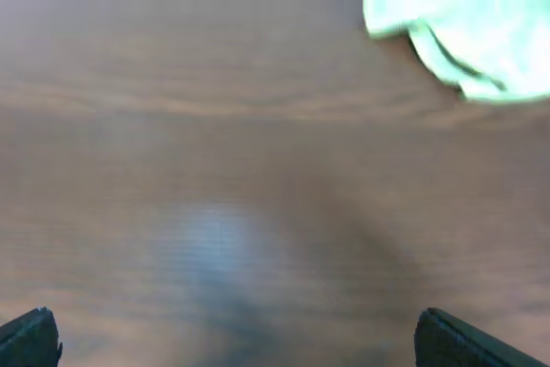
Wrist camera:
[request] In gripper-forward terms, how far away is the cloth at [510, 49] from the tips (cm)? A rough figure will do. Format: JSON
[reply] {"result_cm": 31}
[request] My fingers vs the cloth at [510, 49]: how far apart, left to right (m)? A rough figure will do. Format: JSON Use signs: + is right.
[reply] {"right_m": 0.26}
